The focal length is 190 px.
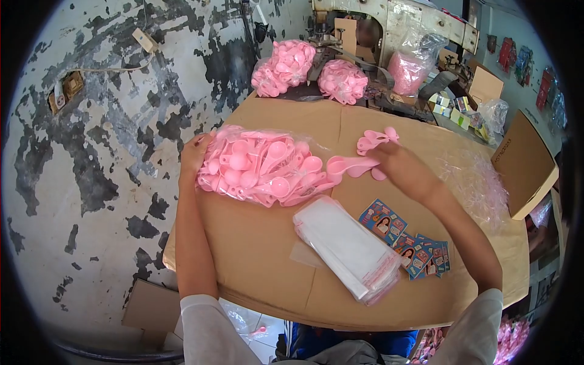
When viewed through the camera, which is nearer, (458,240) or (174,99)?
(458,240)

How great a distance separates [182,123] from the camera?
0.86 meters

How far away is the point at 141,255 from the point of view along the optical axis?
0.68 metres

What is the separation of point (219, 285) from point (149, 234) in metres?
0.73

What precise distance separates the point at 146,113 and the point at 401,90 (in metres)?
1.08

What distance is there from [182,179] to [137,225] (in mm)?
621

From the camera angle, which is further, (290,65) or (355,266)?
(290,65)

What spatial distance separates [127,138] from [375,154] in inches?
34.69

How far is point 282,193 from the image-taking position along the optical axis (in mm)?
336

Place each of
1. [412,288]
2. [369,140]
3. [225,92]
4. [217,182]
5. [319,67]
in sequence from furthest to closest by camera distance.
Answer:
[225,92] > [319,67] > [369,140] > [217,182] > [412,288]

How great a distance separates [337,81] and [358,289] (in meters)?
0.56

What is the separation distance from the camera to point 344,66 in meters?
0.62

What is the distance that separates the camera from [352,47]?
2.174 ft

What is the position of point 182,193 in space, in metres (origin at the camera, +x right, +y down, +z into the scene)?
(-0.220, 0.029, 0.343)

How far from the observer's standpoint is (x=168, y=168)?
0.82 metres

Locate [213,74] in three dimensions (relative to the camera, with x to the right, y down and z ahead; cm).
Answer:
(-46.0, -64.9, 96.1)

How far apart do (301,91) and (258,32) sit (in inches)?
41.35

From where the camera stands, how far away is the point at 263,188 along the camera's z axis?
0.34 metres

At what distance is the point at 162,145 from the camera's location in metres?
0.76

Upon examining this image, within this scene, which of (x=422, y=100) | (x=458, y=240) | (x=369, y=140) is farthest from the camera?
(x=422, y=100)

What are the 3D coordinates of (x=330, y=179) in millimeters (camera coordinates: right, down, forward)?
(90, -1, 394)

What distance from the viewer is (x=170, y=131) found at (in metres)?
0.79

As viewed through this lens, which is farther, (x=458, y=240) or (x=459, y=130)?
(x=459, y=130)
